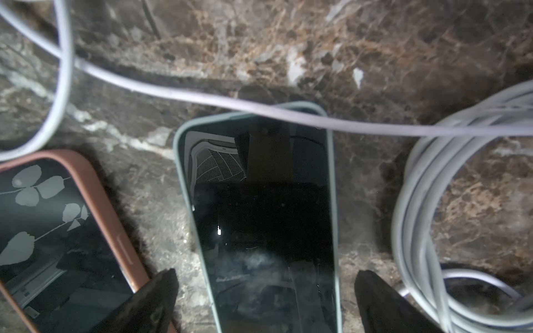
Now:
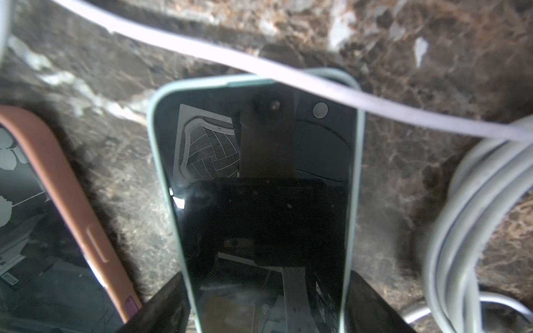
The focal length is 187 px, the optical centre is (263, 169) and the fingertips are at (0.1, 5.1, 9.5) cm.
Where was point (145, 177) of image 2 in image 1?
[159, 193]
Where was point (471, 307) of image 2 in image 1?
[436, 276]
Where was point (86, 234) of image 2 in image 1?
[117, 241]
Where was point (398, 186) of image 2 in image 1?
[361, 181]
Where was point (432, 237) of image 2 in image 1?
[394, 220]
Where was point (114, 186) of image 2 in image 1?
[136, 202]
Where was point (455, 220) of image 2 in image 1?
[408, 204]
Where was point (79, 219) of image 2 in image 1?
[111, 229]
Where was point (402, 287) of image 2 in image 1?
[382, 270]
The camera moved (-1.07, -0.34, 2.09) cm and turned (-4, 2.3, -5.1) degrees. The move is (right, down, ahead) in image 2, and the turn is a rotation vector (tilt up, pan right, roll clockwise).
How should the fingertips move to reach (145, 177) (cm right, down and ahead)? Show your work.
In image 1: (159, 193)
Lens distortion: small
Without the rotation = (159, 193) rotated by (4, -2.3, 5.1) degrees = (148, 170)
Shift in y = 170 - 177 = -7 px, too small to triangulate
Estimated depth ~ 8.1 cm
Right of the camera = (x - centre x) * depth / focal length = (145 - 263) * 8.1 / 187 = -5.1 cm
Down from the camera = (y - centre y) * depth / focal length = (177 - 169) * 8.1 / 187 = 0.3 cm
From the fingertips = (right, down, depth) - fingertips = (-5.1, 0.3, 8.1) - (0.1, 5.1, 9.5) = (-5.2, -4.8, -1.4) cm
Would the fingertips close on that exact spot? no
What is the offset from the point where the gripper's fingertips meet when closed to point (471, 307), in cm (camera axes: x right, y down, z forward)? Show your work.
In image 1: (436, 276)
Lens distortion: small
Without the rotation = (436, 276) rotated by (4, -2.3, 5.1) degrees = (408, 269)
Shift in x = 408 - 471 = -63 px
Pixels from centre = 408 - 263 = 145 px
Depth = (focal length * move right - pixels from centre * move ahead) / shift = (187 * (-1.07) - 145 * 2.09) / (-63) = (-200.09 - 303.05) / (-63) = -503.14 / (-63) = 8.0 cm
Right of the camera ~ 8.9 cm
Down from the camera ~ 5.5 cm
From the fingertips = (right, down, depth) - fingertips = (8.9, 5.5, 8.0) - (0.1, 5.1, 9.5) = (8.8, 0.4, -1.5) cm
Would the fingertips close on that exact spot? no
